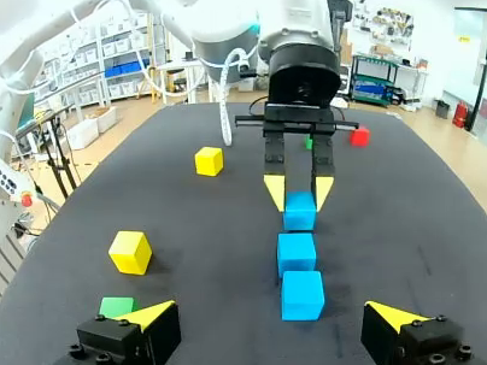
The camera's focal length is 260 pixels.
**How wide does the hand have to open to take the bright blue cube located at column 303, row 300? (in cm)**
3 centimetres.

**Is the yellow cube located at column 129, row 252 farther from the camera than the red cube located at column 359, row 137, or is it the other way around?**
The red cube.

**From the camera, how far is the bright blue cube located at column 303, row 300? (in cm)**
18 centimetres.

